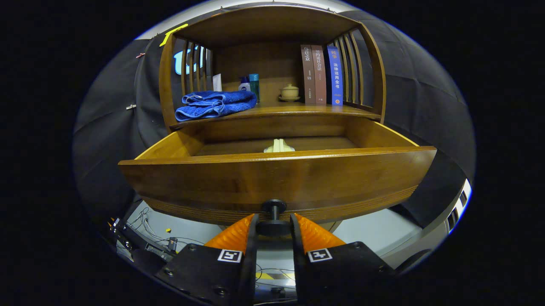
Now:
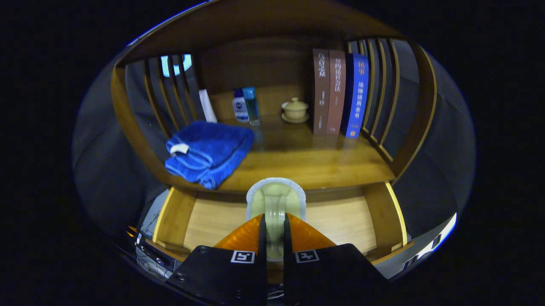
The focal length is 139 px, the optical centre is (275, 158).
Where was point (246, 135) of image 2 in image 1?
[251, 96]
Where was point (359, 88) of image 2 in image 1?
[335, 67]
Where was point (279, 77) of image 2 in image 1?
[277, 71]
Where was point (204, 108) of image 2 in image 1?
[214, 87]
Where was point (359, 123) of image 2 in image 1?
[341, 93]
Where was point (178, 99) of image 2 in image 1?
[198, 75]
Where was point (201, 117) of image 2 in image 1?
hidden
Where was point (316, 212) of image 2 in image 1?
hidden
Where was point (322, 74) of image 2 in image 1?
[307, 59]
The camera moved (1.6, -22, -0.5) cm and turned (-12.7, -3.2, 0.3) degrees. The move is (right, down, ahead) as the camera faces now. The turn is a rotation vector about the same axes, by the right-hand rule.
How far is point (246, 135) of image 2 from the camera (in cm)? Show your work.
Match in image 1: (251, 96)
Lens distortion: too large to triangulate
Estimated depth ≈ 31.5 cm
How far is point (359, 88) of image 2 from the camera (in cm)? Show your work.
Match in image 1: (335, 67)
Lens distortion: too large to triangulate
Estimated depth ≈ 23.2 cm
